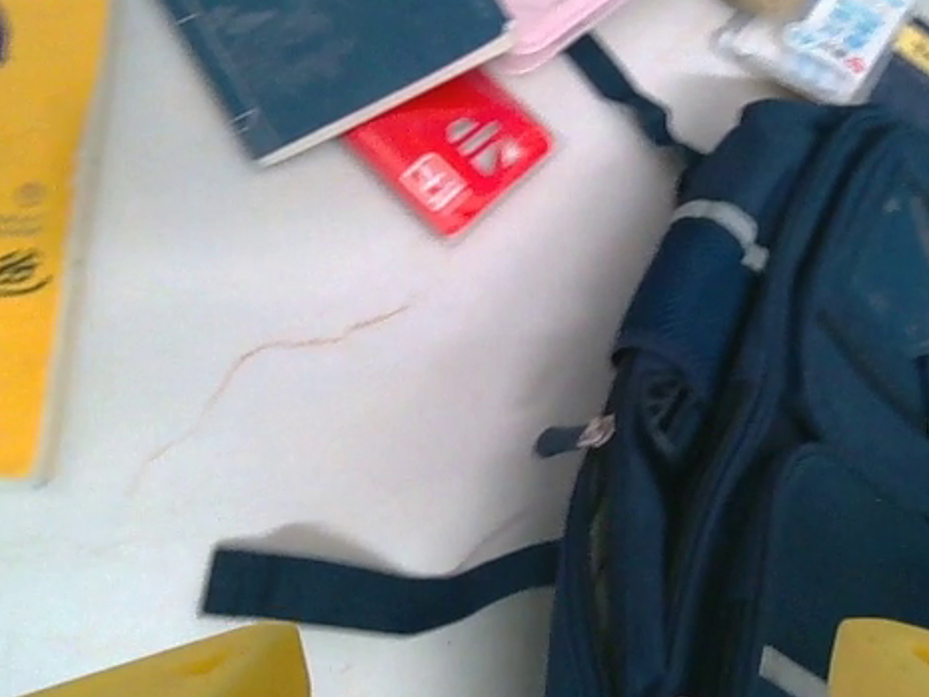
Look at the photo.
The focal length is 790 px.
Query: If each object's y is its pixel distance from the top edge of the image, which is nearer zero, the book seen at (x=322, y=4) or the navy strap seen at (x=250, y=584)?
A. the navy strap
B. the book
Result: B
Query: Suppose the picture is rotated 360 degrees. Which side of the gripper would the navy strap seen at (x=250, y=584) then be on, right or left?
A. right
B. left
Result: B
